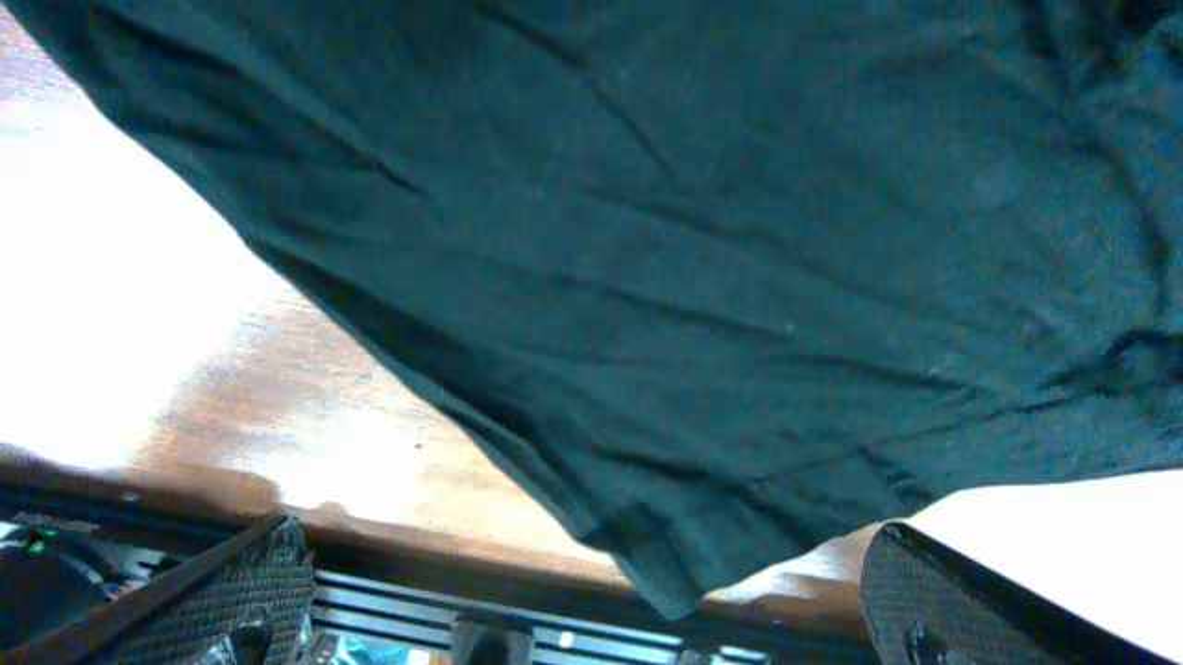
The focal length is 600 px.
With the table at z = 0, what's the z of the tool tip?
15.3cm
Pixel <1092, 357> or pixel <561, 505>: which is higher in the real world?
pixel <561, 505>
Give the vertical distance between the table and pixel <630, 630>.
1.8cm
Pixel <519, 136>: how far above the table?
0.0cm
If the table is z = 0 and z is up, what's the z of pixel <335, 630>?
1.9cm
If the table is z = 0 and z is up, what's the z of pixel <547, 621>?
1.9cm
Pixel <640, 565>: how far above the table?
2.9cm
